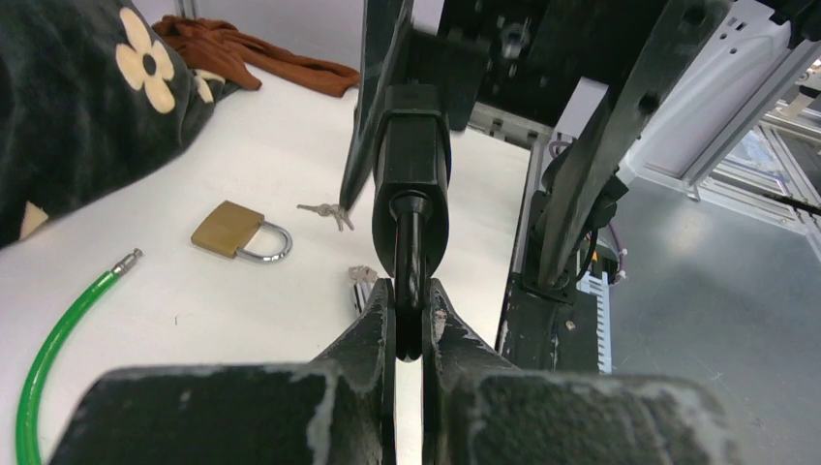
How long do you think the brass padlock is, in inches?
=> Roughly 3.9 inches.
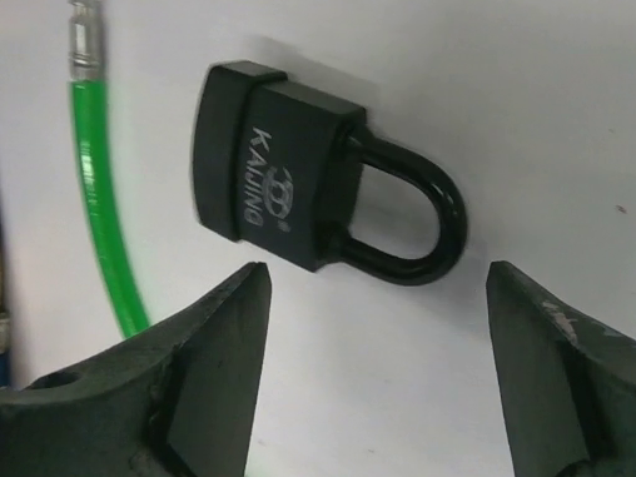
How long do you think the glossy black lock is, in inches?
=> Roughly 3.5 inches.
